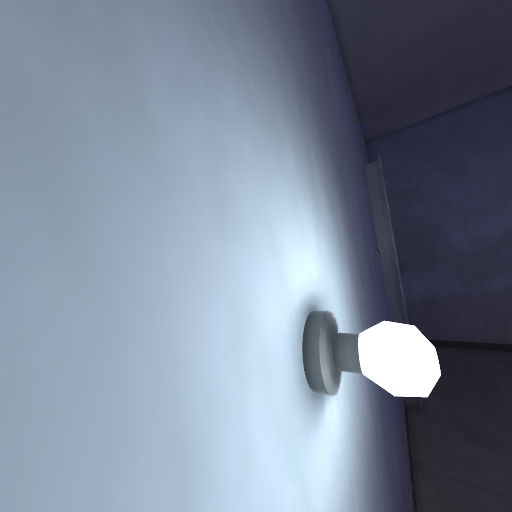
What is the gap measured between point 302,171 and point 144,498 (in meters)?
0.333

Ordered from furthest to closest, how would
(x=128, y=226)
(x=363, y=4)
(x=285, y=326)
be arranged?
(x=363, y=4) → (x=285, y=326) → (x=128, y=226)

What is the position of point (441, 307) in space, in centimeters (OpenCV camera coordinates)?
(214.8, 59.6, 243.5)

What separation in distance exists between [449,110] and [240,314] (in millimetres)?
3322

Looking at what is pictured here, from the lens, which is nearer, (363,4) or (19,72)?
(19,72)

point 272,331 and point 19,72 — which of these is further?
point 272,331

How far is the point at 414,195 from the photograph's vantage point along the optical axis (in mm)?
2454

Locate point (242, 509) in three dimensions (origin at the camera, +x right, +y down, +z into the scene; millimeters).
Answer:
(-8, 146, 121)

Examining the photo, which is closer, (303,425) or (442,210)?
(303,425)

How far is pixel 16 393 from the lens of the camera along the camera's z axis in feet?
0.192

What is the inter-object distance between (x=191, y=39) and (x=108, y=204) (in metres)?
0.139

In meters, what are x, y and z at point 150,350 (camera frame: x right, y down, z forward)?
(-0.045, 0.041, 0.091)

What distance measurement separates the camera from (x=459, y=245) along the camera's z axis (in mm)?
2296

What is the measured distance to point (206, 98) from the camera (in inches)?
5.77

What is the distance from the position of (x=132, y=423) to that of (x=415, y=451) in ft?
6.894

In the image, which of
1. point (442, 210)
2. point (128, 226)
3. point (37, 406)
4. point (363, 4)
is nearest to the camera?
point (37, 406)

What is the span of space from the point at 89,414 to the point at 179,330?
0.041m

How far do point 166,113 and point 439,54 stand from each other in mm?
2293

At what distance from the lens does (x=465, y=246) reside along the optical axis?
2.272m

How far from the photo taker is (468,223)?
7.349 ft

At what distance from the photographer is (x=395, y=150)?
250.2 cm

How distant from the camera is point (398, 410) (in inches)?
44.72

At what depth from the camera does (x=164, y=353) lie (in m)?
0.096
